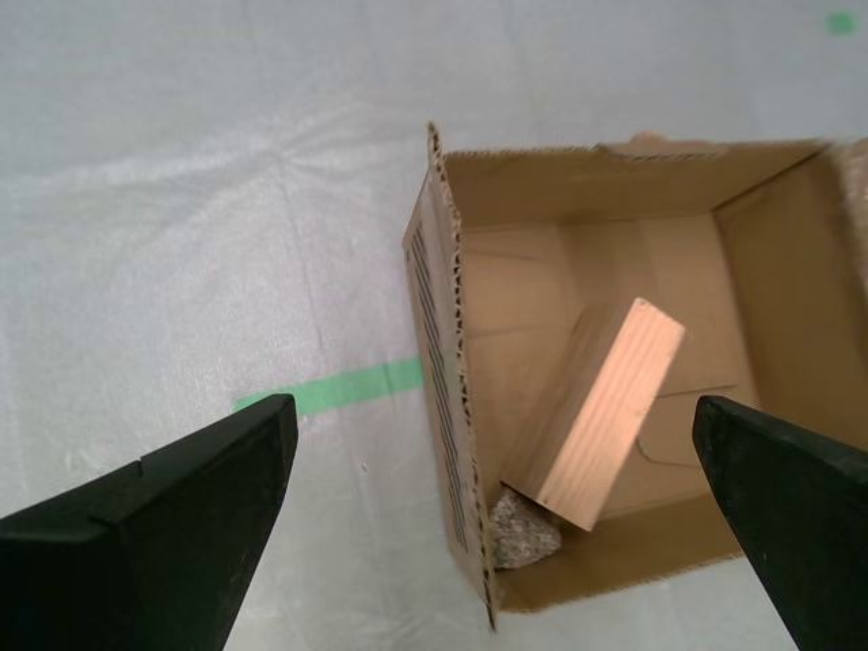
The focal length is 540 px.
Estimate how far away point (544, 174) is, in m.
0.28
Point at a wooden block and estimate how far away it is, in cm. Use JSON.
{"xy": [567, 455], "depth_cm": 27.3}
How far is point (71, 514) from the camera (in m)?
0.06
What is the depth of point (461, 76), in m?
0.37
